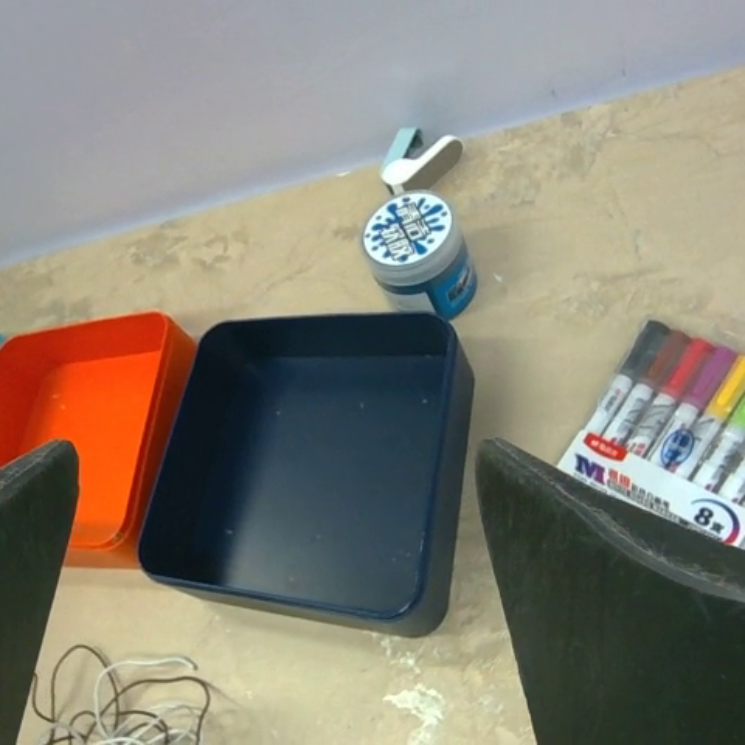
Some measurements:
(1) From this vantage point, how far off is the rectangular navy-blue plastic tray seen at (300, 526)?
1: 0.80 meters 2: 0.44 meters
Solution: 2
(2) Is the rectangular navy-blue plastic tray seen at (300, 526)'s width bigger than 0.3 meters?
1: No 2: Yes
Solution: 1
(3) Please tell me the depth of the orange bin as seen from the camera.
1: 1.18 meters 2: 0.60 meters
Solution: 2
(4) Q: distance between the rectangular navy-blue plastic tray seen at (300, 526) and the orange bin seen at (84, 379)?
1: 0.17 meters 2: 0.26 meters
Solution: 2
